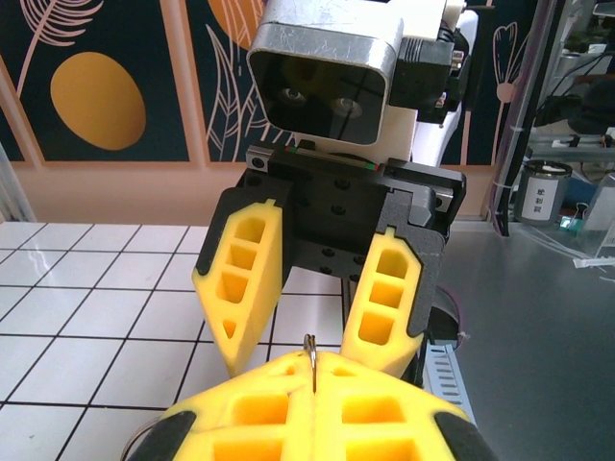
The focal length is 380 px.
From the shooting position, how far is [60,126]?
2.428ft

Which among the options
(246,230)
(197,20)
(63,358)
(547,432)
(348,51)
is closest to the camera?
(348,51)

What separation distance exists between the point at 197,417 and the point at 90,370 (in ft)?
1.658

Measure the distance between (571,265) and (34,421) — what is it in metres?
0.801

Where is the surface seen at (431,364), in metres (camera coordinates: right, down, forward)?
(0.160, 0.167, 0.479)

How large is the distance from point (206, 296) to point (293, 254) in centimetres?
6.7

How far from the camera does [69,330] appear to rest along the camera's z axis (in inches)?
20.89

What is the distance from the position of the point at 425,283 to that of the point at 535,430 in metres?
0.394

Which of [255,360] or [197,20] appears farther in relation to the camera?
[197,20]

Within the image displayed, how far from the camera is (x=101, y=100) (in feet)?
2.324

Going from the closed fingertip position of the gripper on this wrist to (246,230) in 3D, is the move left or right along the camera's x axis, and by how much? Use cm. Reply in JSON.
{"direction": "left", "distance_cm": 2.5}

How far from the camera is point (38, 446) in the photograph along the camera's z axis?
1.302 feet

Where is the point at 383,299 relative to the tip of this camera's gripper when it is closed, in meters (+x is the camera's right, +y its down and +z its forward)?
(0.027, -0.010, 0.043)

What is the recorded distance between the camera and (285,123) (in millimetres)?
132

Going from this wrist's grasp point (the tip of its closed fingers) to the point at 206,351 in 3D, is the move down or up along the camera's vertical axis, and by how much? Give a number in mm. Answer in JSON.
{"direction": "down", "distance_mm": 123}

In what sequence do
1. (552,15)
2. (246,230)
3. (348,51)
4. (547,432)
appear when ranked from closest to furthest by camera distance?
1. (348,51)
2. (246,230)
3. (547,432)
4. (552,15)

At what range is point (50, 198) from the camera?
2.706 ft

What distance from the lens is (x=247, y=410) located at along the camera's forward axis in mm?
74

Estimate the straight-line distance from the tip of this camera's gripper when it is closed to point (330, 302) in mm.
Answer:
486

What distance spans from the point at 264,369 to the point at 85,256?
2.343 ft

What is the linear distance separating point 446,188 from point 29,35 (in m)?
0.801

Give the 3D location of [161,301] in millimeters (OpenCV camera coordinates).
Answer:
(-221, 105, 582)

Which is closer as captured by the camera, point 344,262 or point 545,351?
point 344,262

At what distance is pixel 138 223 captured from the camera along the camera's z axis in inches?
33.00

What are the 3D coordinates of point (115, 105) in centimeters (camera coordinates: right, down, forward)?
(-35.8, -24.1, 71.1)

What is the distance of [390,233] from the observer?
140 mm
